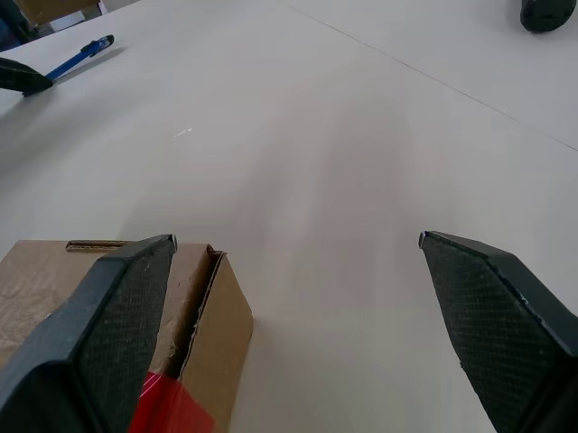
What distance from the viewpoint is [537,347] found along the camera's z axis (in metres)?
0.059

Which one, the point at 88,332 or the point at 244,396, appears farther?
the point at 244,396

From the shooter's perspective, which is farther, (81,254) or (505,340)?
(81,254)

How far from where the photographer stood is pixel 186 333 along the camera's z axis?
0.111 metres

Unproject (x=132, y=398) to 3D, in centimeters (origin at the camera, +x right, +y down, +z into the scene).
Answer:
(-3.1, 3.7, 7.1)

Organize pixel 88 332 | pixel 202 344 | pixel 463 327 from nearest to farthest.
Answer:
pixel 88 332, pixel 463 327, pixel 202 344

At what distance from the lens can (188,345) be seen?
0.110m

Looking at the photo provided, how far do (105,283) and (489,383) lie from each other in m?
0.078

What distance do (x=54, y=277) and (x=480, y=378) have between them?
14.5 cm

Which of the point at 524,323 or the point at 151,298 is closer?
the point at 524,323

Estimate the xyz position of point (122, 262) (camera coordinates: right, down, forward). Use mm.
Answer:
(-33, 10, 73)

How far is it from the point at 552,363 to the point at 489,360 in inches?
0.64

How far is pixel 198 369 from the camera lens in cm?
11.5

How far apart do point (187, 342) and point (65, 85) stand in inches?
18.08

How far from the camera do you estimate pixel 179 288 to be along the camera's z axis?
11.9 cm

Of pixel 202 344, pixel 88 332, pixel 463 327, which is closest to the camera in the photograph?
pixel 88 332

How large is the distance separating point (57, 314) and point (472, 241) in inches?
3.51

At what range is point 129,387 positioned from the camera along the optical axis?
0.070 meters

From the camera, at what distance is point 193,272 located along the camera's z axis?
123mm

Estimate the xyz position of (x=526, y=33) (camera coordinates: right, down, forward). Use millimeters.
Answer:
(211, -160, 308)

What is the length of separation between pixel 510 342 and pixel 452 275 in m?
0.023

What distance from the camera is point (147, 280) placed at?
0.273 feet

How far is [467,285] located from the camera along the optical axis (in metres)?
0.079
